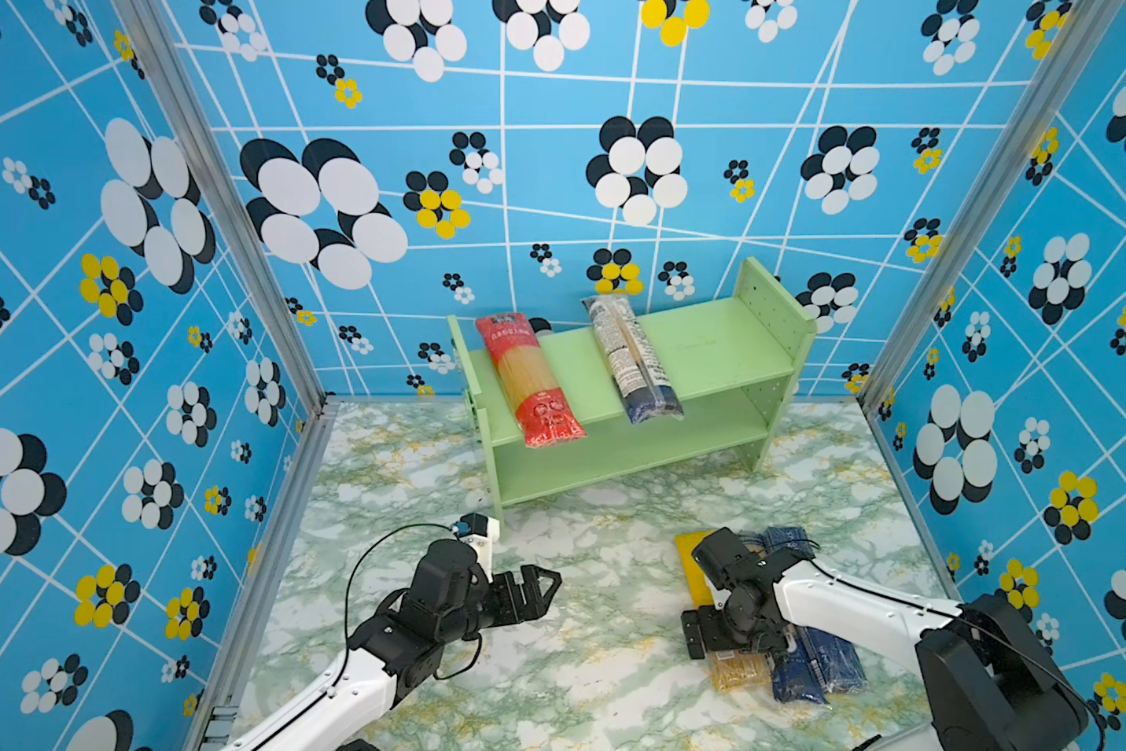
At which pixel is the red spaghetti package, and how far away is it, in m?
(547, 414), 0.768 m
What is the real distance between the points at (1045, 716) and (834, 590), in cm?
17.7
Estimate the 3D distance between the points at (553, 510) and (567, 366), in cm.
28.9
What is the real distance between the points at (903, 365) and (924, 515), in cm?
29.5
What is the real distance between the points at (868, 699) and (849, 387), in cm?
66.1
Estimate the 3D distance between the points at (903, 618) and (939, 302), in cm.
76.6
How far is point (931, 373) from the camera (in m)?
1.070
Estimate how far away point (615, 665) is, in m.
0.878
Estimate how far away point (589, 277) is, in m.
1.052
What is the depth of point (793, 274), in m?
1.036
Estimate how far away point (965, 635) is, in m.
0.490
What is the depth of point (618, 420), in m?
0.834
